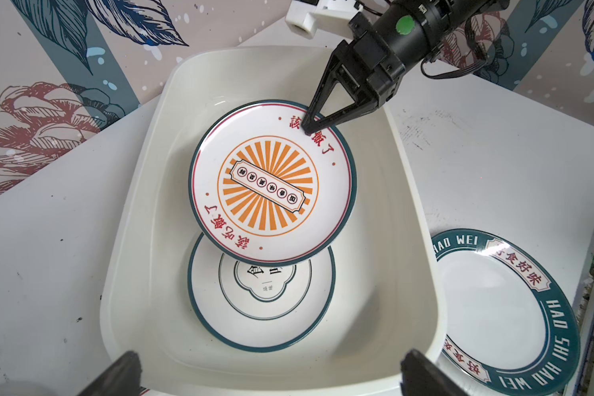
Does the gripper's current heading pass within 0.05 m of the orange sunburst plate @ (272, 182)? True or false? -> true
Please say whether the orange sunburst plate @ (272, 182) appears left or right of the plastic bin @ (146, 232) in the photo. -> right
Taking the emblem plate @ (262, 303) as the reference point, is the plastic bin @ (146, 232) to the right or to the left in the picture? -> left
Would advancing the gripper 0.4 m along its pointing direction leave the fingertips short of the point level with the plastic bin @ (146, 232)? True or false? -> false
Picture the gripper moving 0.3 m forward the way it points: would its fingertips end up short of the orange sunburst plate @ (272, 182)? True or false? -> false
